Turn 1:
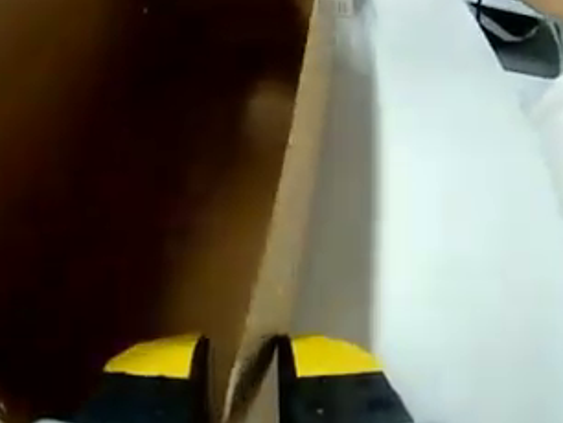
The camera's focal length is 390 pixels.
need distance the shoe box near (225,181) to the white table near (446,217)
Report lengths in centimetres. 12.5 centimetres.
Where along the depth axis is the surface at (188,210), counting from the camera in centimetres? 20.9 centimetres.
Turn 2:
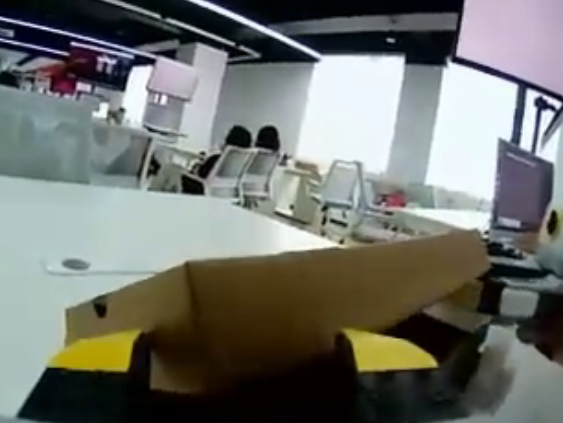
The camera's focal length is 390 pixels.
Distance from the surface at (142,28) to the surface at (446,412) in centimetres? 634.1 centimetres.
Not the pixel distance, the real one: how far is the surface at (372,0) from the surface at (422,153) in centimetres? 200.4 centimetres.
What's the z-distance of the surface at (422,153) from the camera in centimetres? 474.4 centimetres.
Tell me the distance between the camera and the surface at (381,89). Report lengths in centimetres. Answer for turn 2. 509.6 centimetres.
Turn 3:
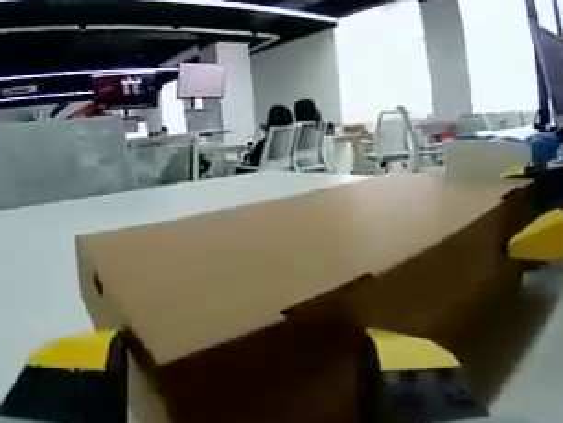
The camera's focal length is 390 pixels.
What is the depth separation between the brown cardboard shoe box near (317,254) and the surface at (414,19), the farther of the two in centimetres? 440.2 centimetres.
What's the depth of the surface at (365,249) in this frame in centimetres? 16.1 centimetres.
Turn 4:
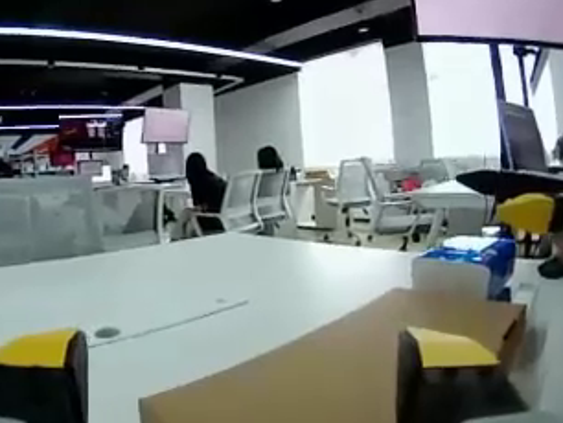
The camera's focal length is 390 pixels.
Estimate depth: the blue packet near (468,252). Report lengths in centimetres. 41.2 centimetres.
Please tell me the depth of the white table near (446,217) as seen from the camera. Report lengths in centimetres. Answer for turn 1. 19.7 centimetres.
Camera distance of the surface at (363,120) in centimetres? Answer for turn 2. 523.6 centimetres.
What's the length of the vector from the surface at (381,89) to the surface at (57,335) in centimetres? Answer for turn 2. 536.6 centimetres.
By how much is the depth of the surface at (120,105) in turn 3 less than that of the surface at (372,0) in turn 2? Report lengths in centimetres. 57.6 centimetres.
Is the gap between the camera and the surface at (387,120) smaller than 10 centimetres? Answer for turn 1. No.
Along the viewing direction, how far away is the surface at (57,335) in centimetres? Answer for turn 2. 31.4 centimetres.
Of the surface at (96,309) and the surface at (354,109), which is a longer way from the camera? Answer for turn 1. The surface at (354,109).
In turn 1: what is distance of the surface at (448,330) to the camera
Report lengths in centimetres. 16.4 centimetres.
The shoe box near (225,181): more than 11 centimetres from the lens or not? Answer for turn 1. Yes.
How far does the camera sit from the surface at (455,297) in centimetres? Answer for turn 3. 18.7 centimetres.
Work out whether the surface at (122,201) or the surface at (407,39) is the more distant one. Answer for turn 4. The surface at (407,39).
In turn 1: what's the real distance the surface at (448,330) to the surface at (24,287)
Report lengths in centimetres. 21.2 centimetres.
